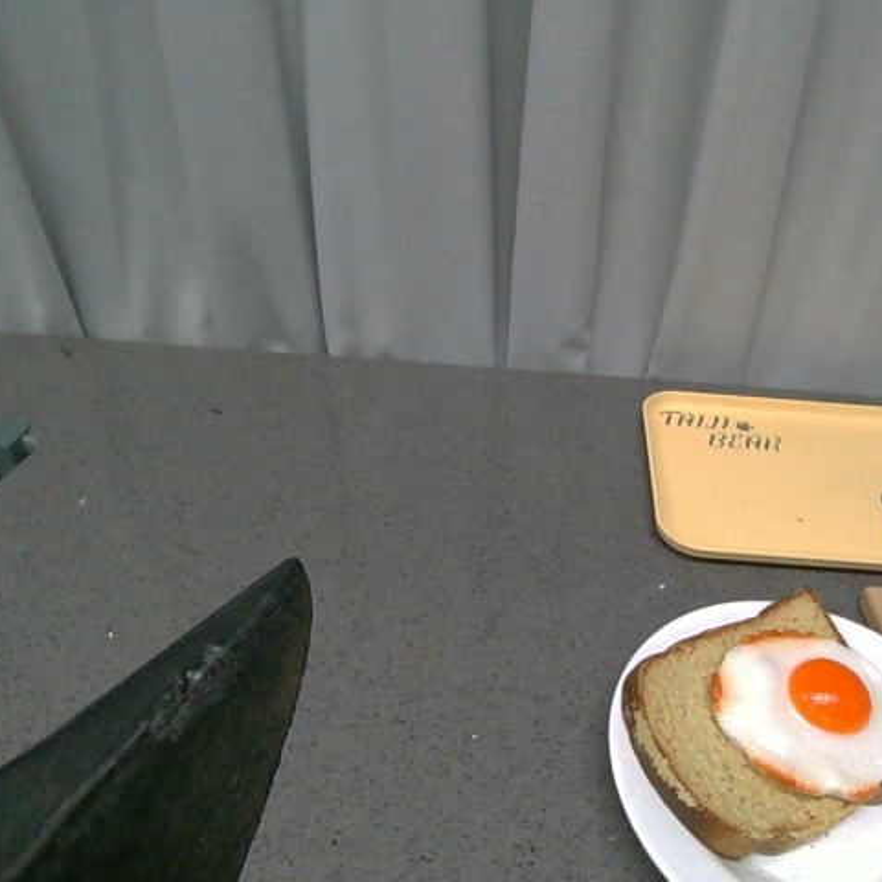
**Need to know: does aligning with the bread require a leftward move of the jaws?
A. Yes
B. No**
B

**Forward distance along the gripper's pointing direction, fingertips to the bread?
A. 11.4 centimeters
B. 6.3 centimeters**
A

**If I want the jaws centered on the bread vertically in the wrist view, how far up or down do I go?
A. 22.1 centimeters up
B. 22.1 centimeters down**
B

